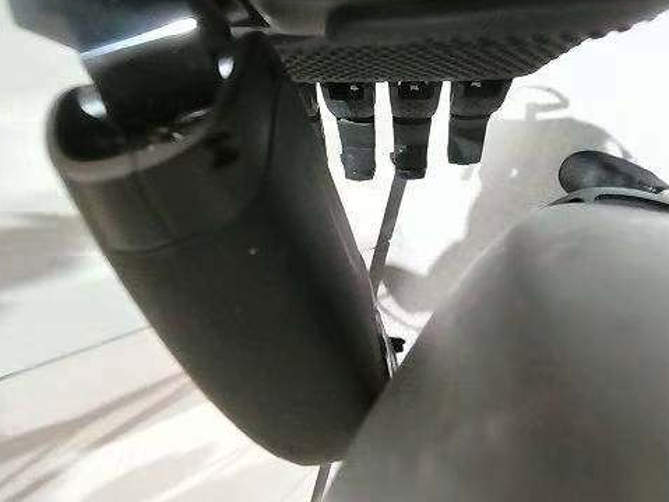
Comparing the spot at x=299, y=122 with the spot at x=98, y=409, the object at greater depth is the spot at x=98, y=409.
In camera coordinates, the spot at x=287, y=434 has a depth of 0.078 m.
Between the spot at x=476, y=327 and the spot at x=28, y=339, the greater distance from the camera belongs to the spot at x=28, y=339.
